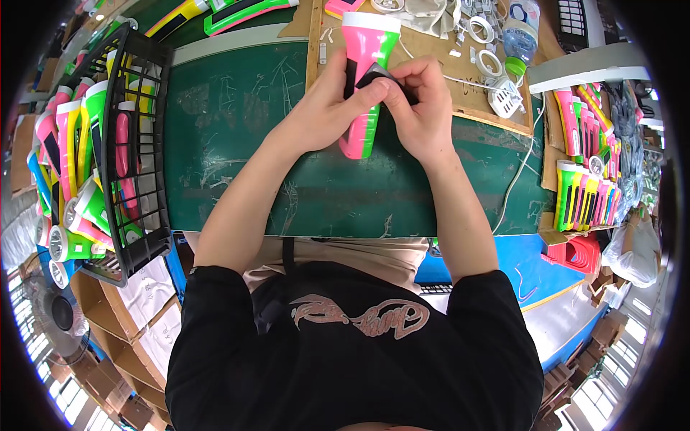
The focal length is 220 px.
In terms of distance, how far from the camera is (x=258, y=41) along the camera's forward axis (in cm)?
24.5

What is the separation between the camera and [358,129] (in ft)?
0.722

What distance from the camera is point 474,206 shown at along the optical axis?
0.259m

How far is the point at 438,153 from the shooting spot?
0.705 ft

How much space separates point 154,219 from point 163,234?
0.035 meters

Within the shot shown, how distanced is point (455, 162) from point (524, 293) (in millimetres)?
1897

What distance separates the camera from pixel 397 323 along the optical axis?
240 mm

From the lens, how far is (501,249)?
1.186 meters

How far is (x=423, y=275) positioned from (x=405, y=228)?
0.906 ft

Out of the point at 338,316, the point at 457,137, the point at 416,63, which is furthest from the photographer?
the point at 457,137

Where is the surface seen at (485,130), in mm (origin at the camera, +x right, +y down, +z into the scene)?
(247, -144, 298)

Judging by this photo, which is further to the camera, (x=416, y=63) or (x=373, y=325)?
(x=373, y=325)

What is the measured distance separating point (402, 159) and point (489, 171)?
6.62 inches

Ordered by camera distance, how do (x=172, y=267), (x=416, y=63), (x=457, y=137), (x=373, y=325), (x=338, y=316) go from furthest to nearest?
(x=172, y=267) > (x=457, y=137) > (x=373, y=325) > (x=338, y=316) > (x=416, y=63)

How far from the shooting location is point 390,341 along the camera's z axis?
0.227 m

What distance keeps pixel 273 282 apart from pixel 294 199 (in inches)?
8.10

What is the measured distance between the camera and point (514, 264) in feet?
3.961

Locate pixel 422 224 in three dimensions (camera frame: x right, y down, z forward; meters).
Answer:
(0.131, 0.015, 0.335)

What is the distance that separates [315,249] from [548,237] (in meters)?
0.543

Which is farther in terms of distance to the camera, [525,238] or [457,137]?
[525,238]

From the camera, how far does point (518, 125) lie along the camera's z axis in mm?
269

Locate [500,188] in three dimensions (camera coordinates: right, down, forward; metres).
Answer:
(0.292, -0.049, 0.324)

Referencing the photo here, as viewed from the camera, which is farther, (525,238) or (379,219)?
(525,238)
